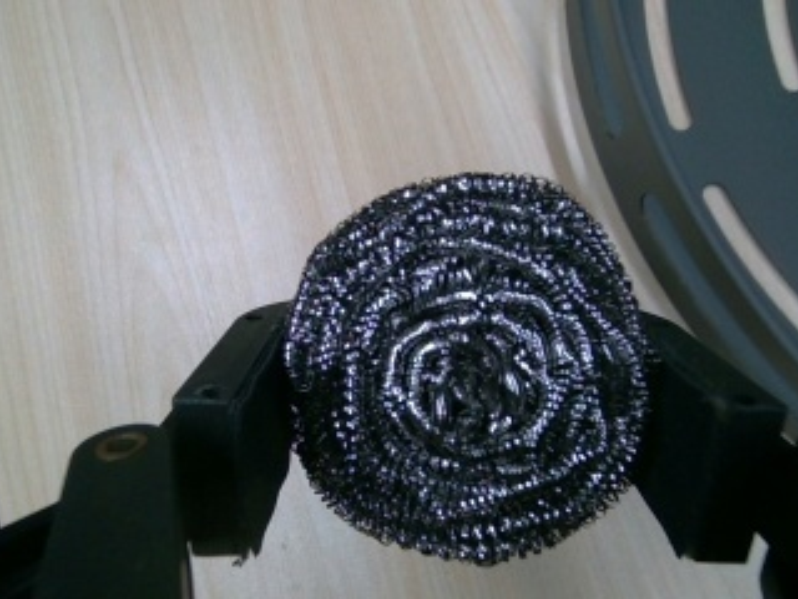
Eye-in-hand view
Input: How much jaw opening does the round steel wool scourer require in centimeters? Tell me briefly.
Output: I'd estimate 4.5 cm.
Input: Find the depth of the round steel wool scourer. (in centimeters) Tell me briefly.
Output: I'd estimate 6.4 cm.
